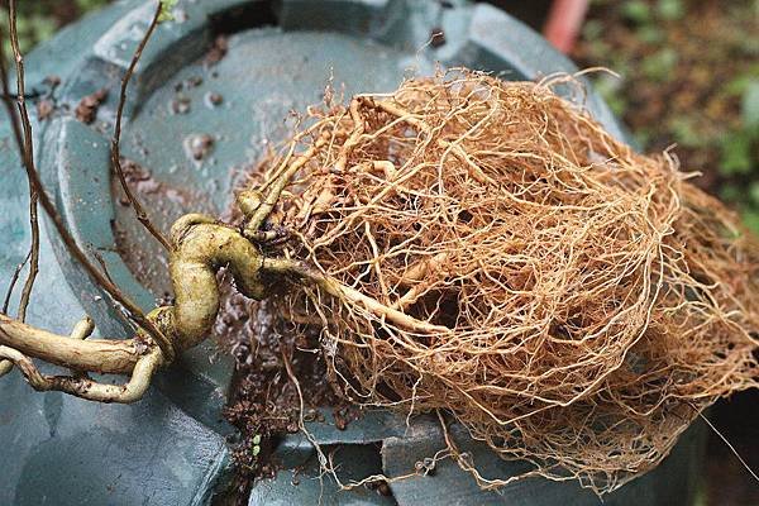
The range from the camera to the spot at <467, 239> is 778 mm.
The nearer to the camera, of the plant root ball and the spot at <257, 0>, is the plant root ball.
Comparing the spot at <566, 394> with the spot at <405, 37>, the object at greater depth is the spot at <405, 37>.
